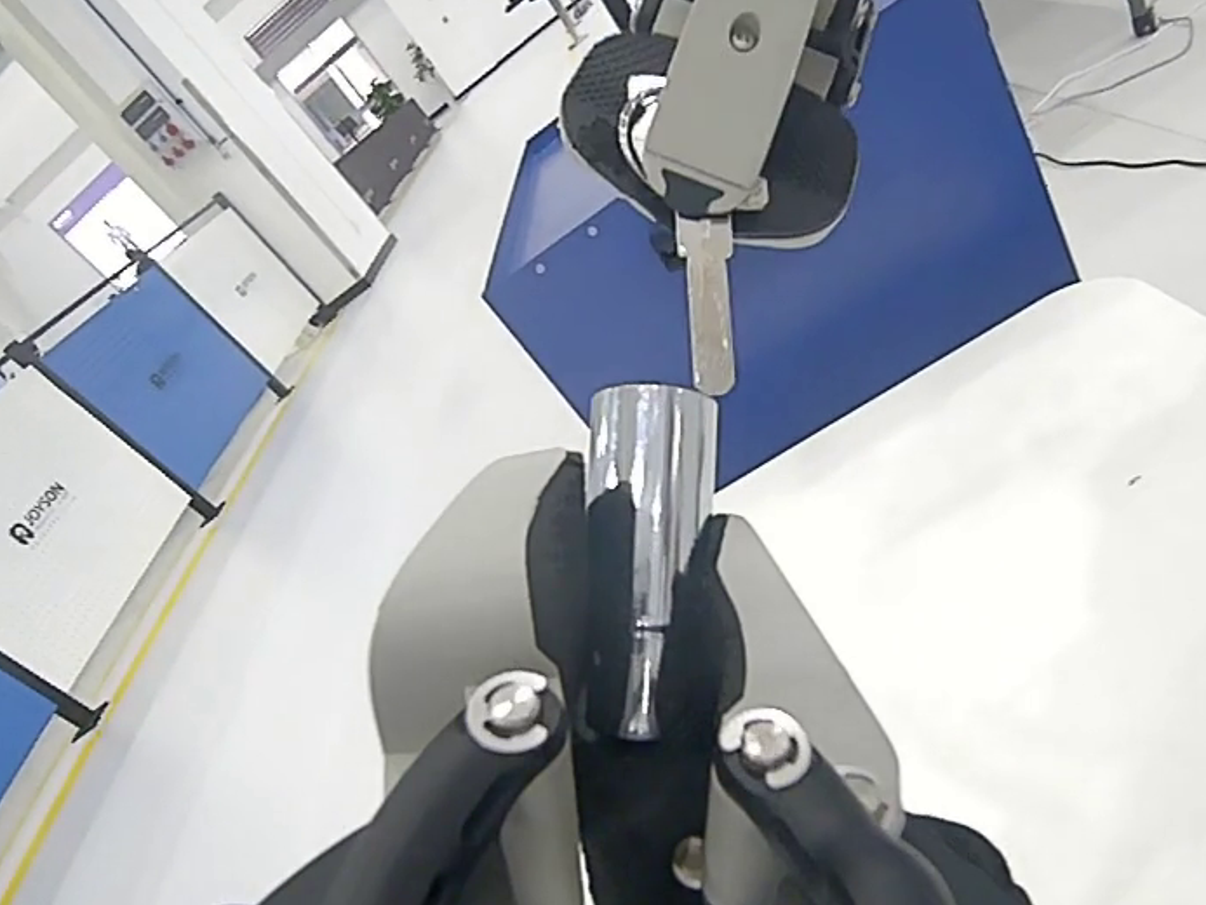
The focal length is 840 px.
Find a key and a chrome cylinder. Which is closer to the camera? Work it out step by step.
Key: at (702, 241), depth ≈ 15.1 cm
Chrome cylinder: at (648, 432), depth ≈ 12.2 cm
Compare the depths: 12.2 < 15.1
Closer to the camera: chrome cylinder
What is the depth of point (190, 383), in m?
4.68
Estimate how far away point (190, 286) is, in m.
5.08
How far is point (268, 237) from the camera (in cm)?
596.0
